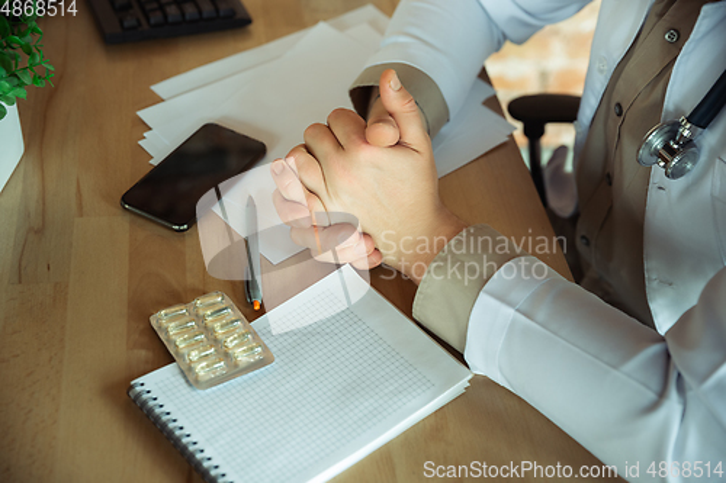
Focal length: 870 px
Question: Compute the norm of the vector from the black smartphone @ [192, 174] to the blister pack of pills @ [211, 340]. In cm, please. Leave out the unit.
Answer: 16.9

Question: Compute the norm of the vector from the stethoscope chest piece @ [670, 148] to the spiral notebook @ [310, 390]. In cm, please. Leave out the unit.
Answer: 32.6

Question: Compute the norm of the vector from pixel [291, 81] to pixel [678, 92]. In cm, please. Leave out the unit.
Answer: 35.3

